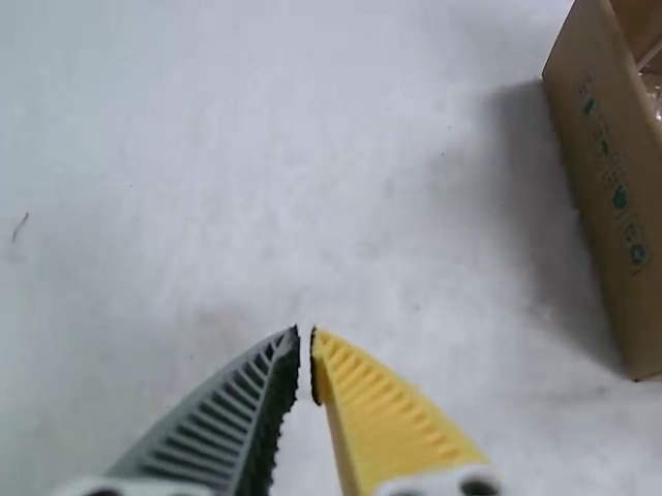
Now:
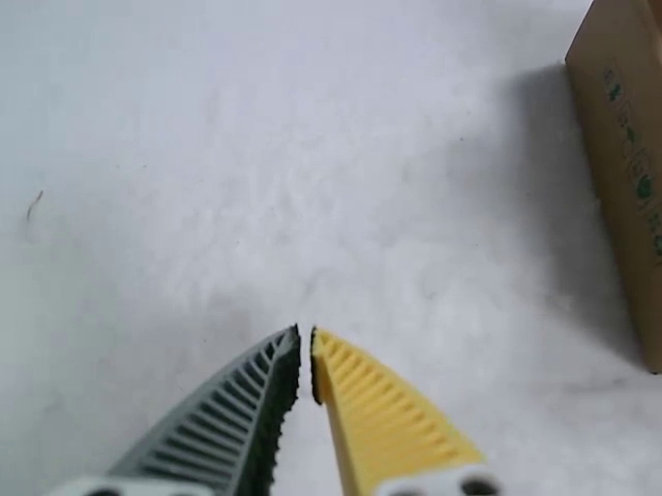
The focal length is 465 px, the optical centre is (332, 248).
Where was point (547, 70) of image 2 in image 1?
[525, 86]
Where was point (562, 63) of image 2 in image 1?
[539, 79]
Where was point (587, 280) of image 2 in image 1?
[568, 290]
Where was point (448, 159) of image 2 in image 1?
[431, 173]
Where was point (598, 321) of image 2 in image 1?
[580, 330]
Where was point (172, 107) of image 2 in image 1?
[157, 123]
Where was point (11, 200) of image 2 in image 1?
out of view
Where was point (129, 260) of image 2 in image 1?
[113, 275]
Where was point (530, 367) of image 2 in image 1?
[514, 377]
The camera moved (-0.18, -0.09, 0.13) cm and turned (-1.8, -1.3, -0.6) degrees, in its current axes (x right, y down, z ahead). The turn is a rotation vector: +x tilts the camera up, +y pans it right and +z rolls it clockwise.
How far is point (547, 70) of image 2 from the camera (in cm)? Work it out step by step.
Same point in image 1: (525, 86)
Lens distortion: small
With the camera's turn undone = (525, 86) rotated by (1.8, 1.3, 0.6) degrees = (542, 70)
Disparity in x = 542 − 547 = -5 px, too small to triangulate
Depth by eye ≈ 24.6 cm
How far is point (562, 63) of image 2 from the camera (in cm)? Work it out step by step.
Same point in image 1: (539, 79)
Lens distortion: small
With the camera's turn undone = (539, 79) rotated by (1.8, 1.3, 0.6) degrees = (556, 63)
Disparity in x = 556 − 562 = -6 px, too small to triangulate
Depth by eye ≈ 24.6 cm
